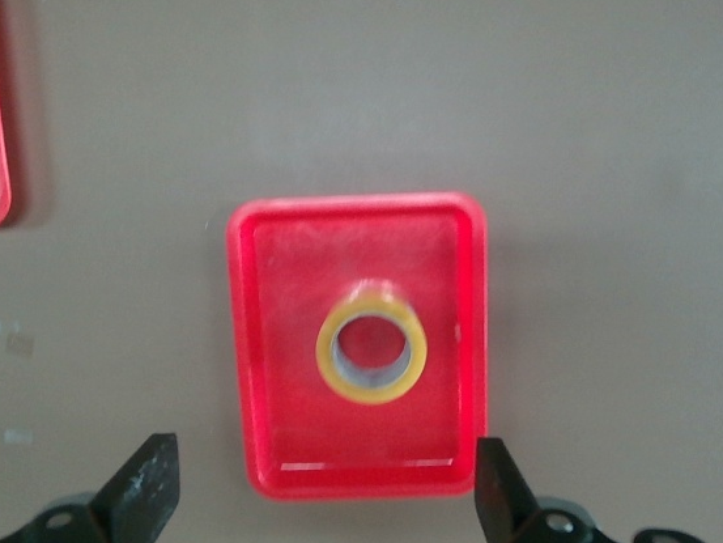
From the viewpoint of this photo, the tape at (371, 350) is 565mm away.
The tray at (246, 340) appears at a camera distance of 540mm.
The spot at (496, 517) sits 127mm from the camera.
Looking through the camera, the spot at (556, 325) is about 555mm away.
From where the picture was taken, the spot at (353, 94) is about 520mm away.
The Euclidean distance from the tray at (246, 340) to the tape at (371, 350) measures 137mm.
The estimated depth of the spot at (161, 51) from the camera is 517mm.
